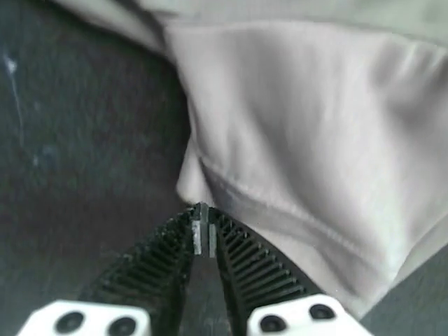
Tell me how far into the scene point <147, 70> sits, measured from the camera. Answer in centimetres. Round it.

I'd estimate 12 centimetres.

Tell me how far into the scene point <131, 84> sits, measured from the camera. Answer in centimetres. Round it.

I'd estimate 12 centimetres.

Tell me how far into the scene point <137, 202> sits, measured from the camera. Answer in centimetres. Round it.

I'd estimate 14 centimetres.

